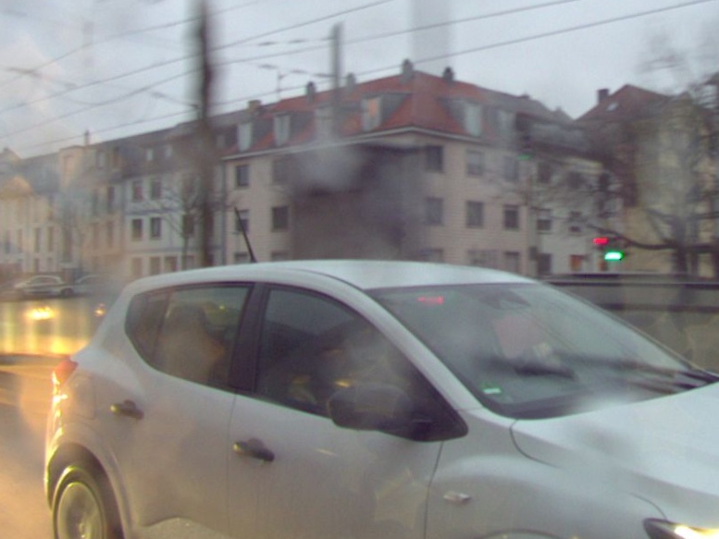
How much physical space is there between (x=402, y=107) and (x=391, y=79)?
5.94m

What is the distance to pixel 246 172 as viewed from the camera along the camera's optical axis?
2672 inches

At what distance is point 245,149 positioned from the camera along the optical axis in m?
64.9

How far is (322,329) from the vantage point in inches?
165

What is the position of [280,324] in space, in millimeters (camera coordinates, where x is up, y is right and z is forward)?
(-208, -299, 3669)

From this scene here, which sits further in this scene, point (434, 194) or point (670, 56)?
point (670, 56)

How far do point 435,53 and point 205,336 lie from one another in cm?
372

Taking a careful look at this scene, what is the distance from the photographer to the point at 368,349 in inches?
182

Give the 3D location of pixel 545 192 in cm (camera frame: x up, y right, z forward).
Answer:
(283, 710, 3438)

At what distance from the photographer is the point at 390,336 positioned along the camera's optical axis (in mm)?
4074

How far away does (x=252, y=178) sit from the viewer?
64.2 meters

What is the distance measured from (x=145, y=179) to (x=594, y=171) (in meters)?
50.1

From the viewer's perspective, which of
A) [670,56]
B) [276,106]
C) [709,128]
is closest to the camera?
[670,56]

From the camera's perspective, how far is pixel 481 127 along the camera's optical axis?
2317 inches

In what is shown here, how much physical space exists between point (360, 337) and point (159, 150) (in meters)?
73.9

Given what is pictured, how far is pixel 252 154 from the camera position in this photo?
63621mm

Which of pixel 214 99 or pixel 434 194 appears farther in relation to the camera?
pixel 214 99

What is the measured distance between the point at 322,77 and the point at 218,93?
16.4 meters

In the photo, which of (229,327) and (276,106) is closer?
(229,327)

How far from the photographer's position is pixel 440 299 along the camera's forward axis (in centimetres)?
442

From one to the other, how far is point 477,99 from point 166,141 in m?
27.9

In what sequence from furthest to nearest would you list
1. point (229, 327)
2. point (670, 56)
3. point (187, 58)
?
point (670, 56) → point (187, 58) → point (229, 327)

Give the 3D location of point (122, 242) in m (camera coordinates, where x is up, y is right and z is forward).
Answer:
(2.16, -19.13, 77.48)
